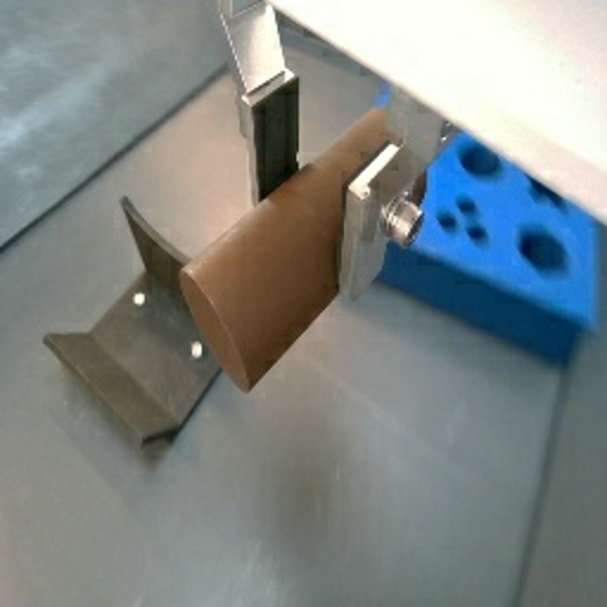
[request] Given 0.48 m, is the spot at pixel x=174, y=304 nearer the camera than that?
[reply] Yes.
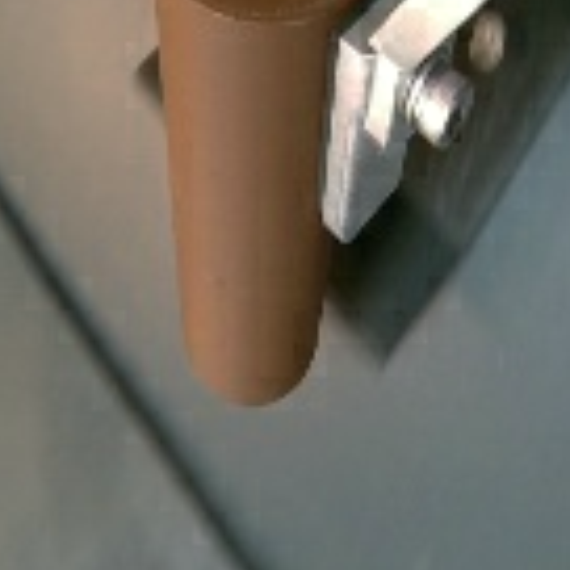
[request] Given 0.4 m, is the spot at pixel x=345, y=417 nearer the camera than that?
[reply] Yes.
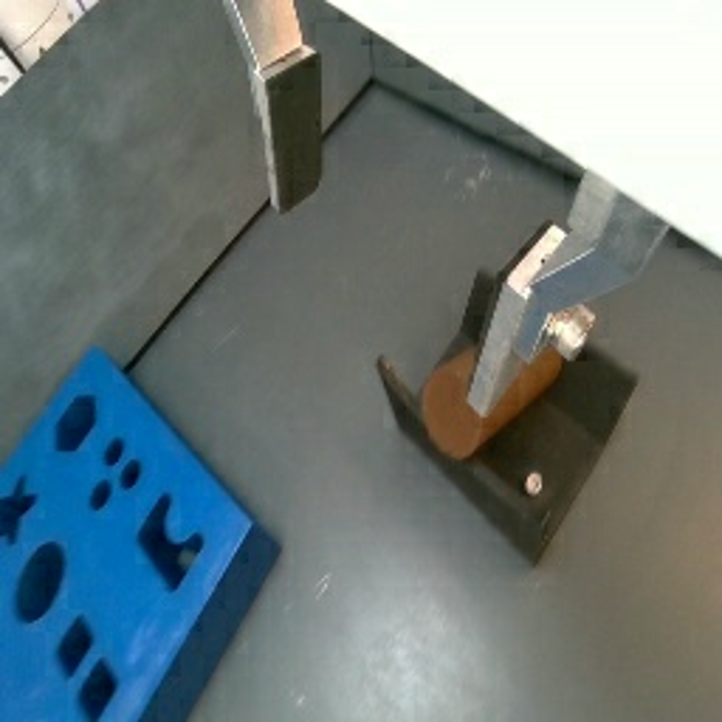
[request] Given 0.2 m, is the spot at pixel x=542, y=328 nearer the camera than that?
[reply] Yes.
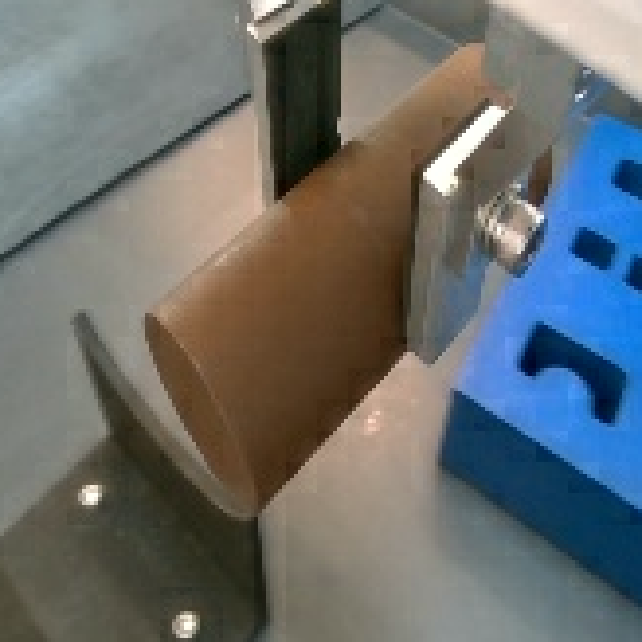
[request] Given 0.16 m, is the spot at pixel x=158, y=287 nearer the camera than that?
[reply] No.
